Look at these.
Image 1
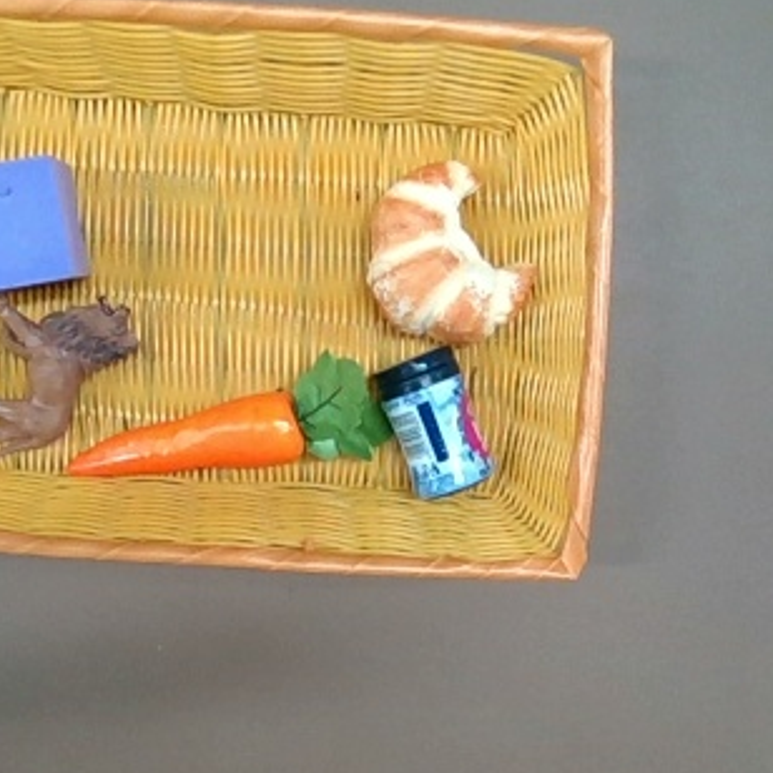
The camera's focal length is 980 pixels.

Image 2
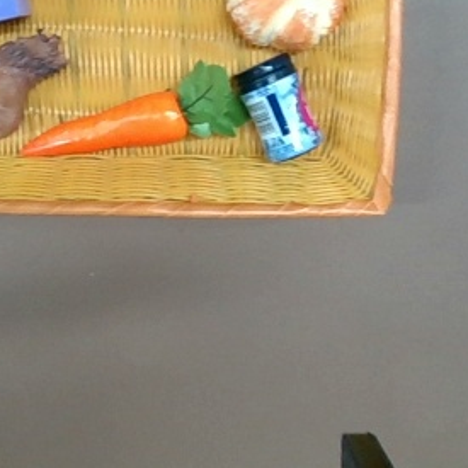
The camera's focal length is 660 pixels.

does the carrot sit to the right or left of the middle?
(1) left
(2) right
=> 1
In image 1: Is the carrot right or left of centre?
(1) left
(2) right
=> 1
